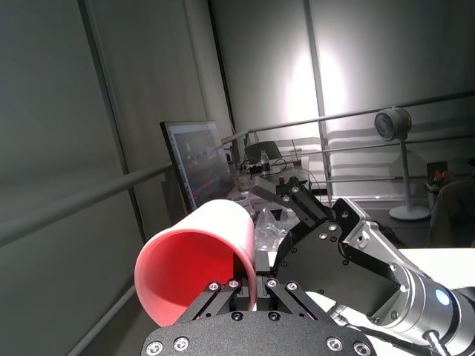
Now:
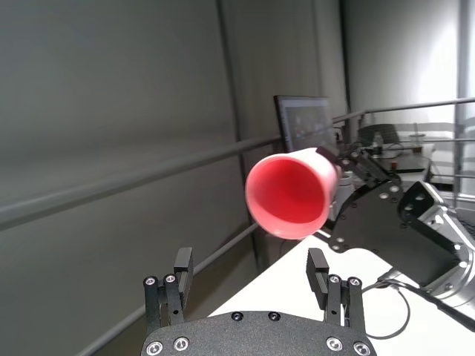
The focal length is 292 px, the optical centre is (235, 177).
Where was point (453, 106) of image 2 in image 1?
[317, 123]
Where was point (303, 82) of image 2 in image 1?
[189, 106]
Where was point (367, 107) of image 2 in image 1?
[250, 126]
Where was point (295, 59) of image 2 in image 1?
[178, 84]
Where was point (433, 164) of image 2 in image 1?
[310, 173]
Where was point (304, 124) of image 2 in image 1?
[195, 149]
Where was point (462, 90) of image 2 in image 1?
[321, 110]
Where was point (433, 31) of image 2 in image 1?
[293, 61]
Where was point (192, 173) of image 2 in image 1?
[72, 219]
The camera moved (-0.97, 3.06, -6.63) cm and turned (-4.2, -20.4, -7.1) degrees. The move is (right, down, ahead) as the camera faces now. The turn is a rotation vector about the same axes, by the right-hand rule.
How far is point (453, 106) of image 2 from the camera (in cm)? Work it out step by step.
Match in image 1: (317, 123)
Lens distortion: small
Without the rotation = (317, 123) rotated by (4.2, 20.4, 7.1) degrees = (460, 108)
Parallax in x = 460 − 453 = 7 px, too small to triangulate
Depth by eye ≈ 241.6 cm
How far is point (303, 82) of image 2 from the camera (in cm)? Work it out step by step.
Match in image 1: (189, 106)
Lens distortion: small
Without the rotation = (189, 106) rotated by (4.2, 20.4, 7.1) degrees = (305, 83)
Parallax in x = 305 − 303 = 2 px, too small to triangulate
Depth by eye ≈ 208.4 cm
